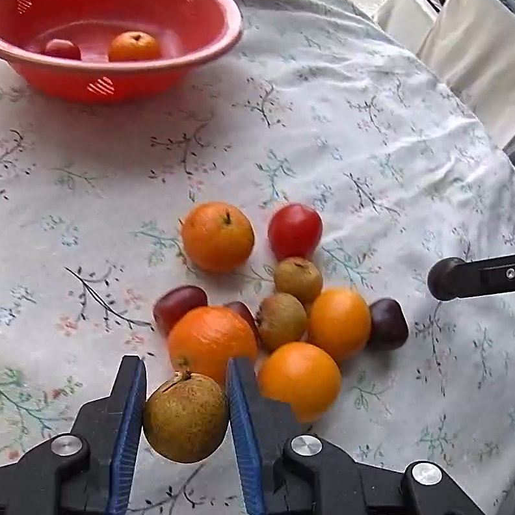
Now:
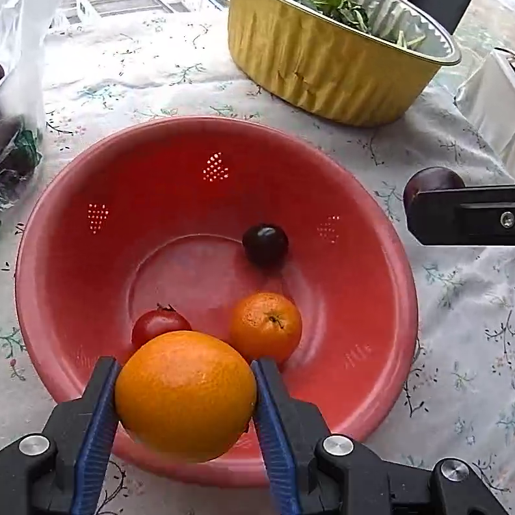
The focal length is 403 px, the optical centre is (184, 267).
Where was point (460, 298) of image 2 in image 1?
[318, 78]
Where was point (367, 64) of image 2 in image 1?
out of view
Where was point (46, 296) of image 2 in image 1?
out of view
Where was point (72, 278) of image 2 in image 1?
[3, 23]
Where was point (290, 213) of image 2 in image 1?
[160, 6]
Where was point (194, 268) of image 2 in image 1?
[88, 38]
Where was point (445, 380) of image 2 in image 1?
[302, 114]
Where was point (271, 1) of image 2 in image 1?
out of view
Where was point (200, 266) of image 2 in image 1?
[93, 37]
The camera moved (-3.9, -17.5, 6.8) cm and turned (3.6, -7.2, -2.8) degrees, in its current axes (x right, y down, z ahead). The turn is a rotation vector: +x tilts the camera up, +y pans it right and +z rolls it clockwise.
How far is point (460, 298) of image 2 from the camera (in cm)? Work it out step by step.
In image 1: (318, 78)
Lens distortion: too large to triangulate
Depth by eye ≈ 25.8 cm
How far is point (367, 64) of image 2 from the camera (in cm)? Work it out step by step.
In image 1: out of view, so can't triangulate
Depth by eye ≈ 26.3 cm
